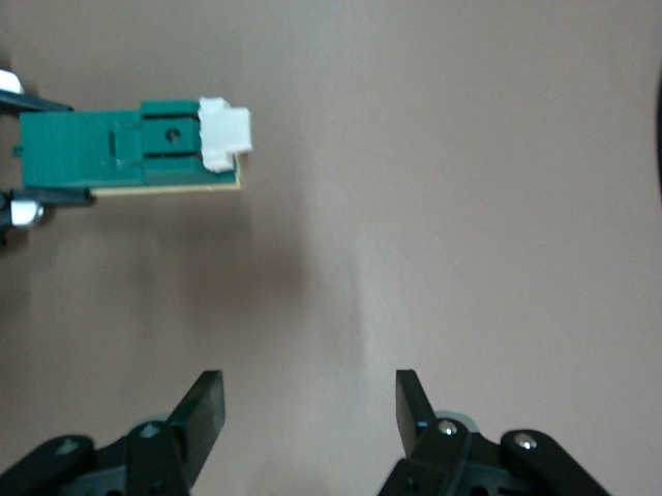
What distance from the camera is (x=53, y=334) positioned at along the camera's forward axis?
0.25m

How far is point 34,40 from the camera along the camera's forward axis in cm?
25.7

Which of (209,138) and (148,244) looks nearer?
(209,138)

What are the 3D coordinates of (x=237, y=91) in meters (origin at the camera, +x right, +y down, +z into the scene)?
(-0.065, -0.107, 0.269)

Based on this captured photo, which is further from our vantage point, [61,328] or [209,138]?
[61,328]

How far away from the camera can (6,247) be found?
0.25 metres

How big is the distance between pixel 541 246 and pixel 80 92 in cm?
33.2

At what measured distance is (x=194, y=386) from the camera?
0.14 meters

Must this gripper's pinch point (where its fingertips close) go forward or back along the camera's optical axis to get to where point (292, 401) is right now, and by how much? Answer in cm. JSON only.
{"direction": "forward", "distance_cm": 10.3}

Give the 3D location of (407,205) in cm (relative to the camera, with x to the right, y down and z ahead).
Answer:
(5.1, -3.1, 27.8)

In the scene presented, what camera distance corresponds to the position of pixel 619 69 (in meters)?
0.30

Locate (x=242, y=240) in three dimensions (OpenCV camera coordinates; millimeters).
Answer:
(-61, -6, 266)

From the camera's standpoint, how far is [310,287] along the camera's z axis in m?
0.27

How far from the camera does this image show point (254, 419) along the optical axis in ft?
0.86

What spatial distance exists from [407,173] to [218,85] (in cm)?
14.1

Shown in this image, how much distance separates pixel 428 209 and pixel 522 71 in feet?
0.41

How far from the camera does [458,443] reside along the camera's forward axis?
0.11 meters

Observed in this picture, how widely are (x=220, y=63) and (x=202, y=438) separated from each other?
0.23 metres

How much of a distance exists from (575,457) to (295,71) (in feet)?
1.11

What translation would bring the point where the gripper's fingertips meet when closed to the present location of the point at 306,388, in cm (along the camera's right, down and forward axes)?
(-0.7, 3.3, 10.4)

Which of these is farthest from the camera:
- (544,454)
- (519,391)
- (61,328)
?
(519,391)

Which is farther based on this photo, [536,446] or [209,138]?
[209,138]

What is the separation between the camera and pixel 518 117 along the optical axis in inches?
11.33

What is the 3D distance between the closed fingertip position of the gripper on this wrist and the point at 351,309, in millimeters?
112

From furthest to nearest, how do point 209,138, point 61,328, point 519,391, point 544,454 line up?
point 519,391 → point 61,328 → point 209,138 → point 544,454

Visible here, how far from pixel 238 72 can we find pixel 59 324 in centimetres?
20.2

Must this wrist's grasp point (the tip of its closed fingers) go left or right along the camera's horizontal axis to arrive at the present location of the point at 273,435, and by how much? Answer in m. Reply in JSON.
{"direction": "left", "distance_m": 0.029}
